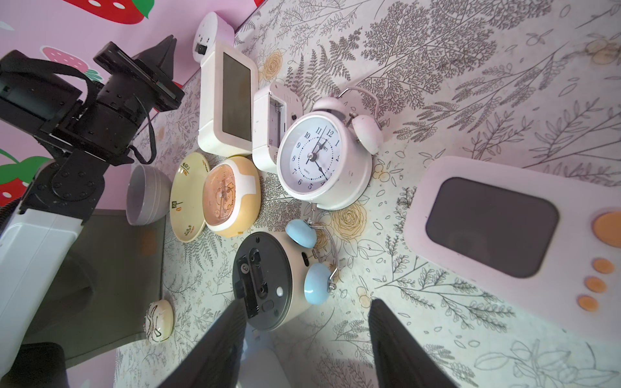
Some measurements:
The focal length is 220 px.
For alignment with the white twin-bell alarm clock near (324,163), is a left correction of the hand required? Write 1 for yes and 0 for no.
0
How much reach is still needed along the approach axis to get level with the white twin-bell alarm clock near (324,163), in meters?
0.116 meters
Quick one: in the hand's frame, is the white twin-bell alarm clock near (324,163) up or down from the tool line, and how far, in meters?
0.023 meters up
